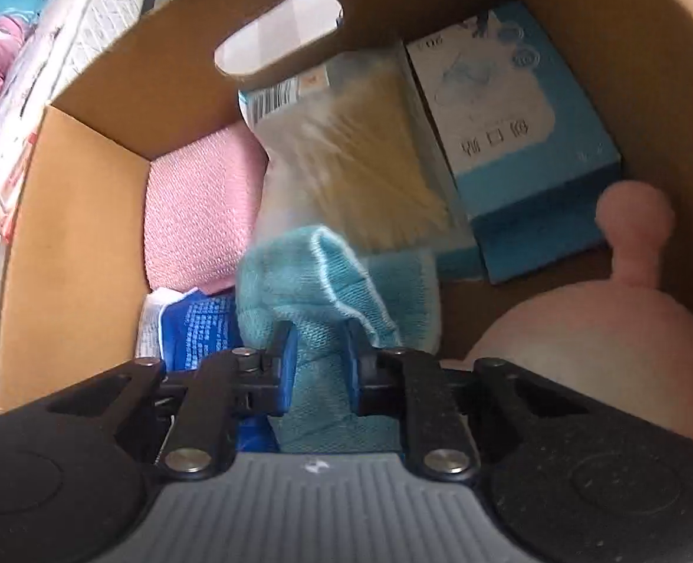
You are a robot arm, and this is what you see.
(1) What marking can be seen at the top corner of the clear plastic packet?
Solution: There is a barcode made of dark stripes on a white patch.
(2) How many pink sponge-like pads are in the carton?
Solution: There is one pink pad.
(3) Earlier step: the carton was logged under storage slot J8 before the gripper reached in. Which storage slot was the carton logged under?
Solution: The carton was logged under storage slot J8.
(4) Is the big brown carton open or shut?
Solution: Open
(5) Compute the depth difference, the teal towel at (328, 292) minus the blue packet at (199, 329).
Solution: approx. -63 mm
